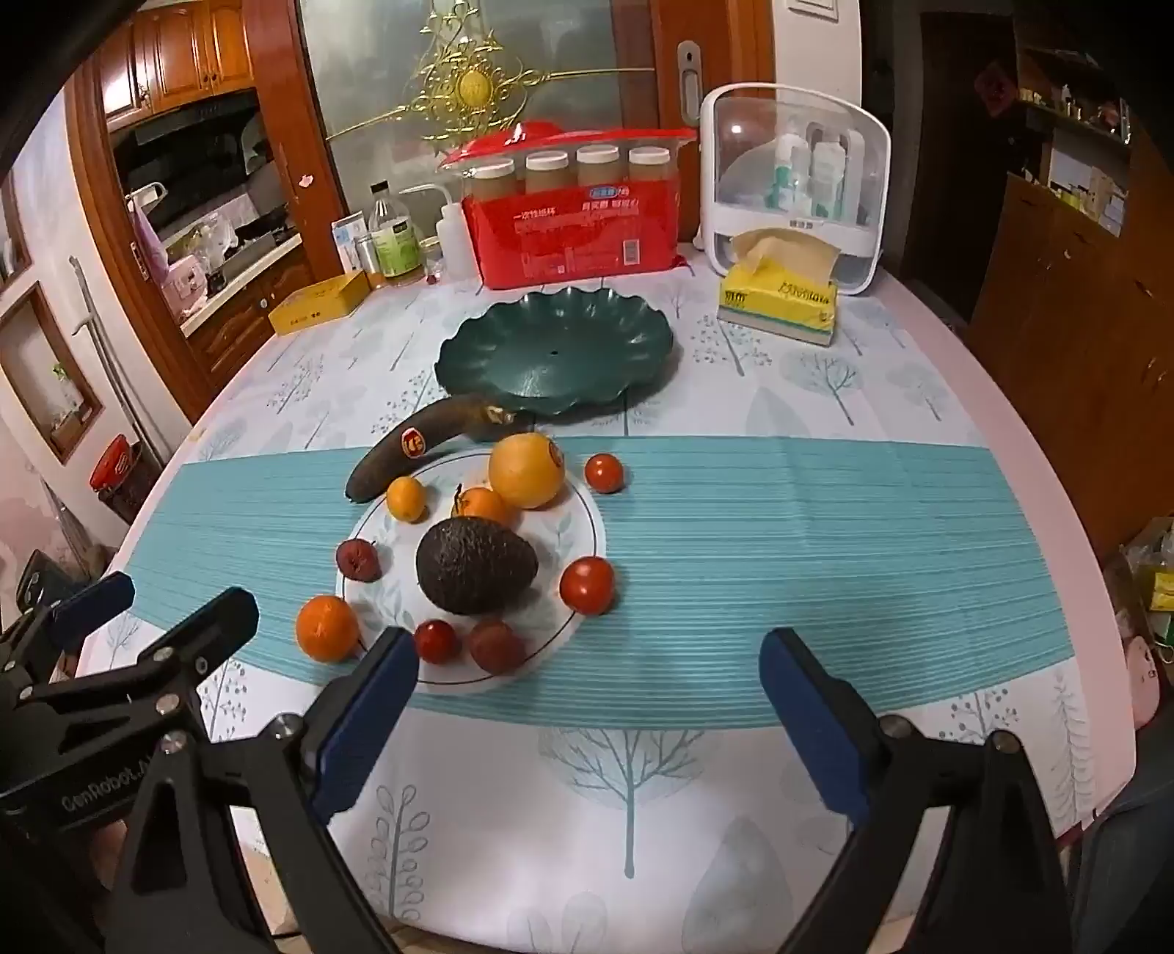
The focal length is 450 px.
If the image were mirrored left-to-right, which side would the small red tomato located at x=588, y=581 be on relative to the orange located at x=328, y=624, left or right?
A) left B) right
A)
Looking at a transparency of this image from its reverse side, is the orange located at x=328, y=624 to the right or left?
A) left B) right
B)
